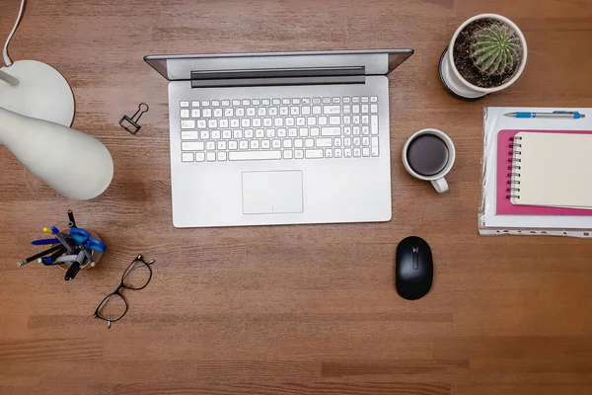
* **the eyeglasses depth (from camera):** 118 centimeters
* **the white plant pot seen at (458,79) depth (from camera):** 111 centimeters
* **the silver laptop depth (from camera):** 116 centimeters
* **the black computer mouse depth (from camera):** 116 centimeters
